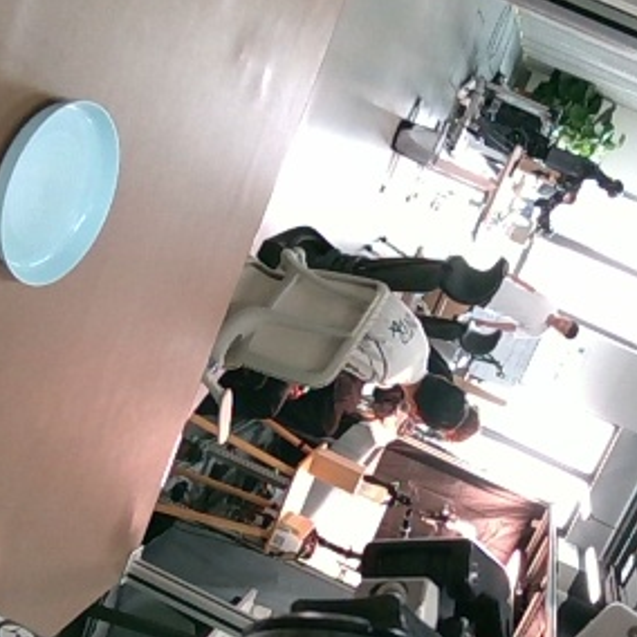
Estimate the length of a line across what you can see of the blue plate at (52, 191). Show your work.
Actual size ≈ 18.0 cm
Edges: (22, 282), (83, 101)
Apparent size = √((83 - 22)² + (282 - 101)²) = 191 px
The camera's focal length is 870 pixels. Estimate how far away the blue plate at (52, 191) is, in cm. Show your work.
Depth = focal length × actual size / apparent size = 870 × 18.0 / 191 = 82.0 cm
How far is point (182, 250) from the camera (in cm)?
120.8
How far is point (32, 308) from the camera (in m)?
0.900
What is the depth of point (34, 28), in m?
0.713
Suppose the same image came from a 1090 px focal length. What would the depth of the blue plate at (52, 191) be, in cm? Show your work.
Depth = focal length × actual size / apparent size = 1090 × 18.0 / 191 = 102.7 cm
